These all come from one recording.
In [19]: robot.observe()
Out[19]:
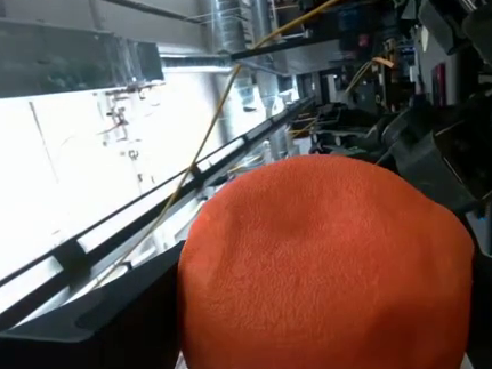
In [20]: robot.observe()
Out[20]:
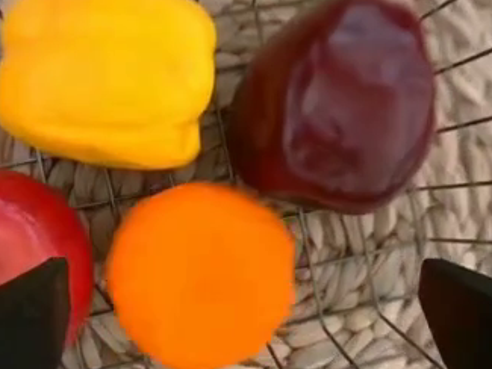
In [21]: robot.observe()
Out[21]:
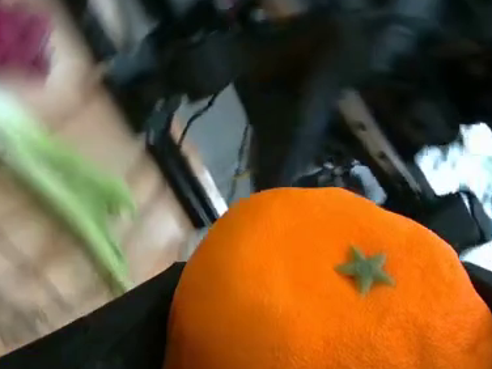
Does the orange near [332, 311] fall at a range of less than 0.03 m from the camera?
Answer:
No
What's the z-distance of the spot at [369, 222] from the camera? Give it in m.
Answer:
0.082 m
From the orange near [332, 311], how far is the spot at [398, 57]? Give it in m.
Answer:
0.173 m
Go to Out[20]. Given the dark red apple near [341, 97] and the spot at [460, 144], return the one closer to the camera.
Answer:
The dark red apple near [341, 97]
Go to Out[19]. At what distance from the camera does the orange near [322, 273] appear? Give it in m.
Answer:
0.072 m
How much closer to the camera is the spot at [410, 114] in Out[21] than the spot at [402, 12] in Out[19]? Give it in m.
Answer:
0.957 m
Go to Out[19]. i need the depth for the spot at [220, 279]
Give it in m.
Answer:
0.075 m
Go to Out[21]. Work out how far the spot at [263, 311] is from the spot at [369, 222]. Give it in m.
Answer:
0.028 m
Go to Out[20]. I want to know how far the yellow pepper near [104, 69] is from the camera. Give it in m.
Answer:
0.158 m
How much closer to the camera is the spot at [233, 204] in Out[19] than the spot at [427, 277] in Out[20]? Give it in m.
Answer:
0.025 m
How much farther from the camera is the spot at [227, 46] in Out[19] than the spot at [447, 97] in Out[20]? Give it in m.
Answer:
4.063 m
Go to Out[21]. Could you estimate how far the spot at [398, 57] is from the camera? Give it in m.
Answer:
0.208 m
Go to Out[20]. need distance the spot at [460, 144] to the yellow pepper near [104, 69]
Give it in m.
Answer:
0.187 m
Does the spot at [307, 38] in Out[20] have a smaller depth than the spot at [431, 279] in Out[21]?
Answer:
No
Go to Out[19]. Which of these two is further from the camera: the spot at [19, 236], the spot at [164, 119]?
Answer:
The spot at [164, 119]
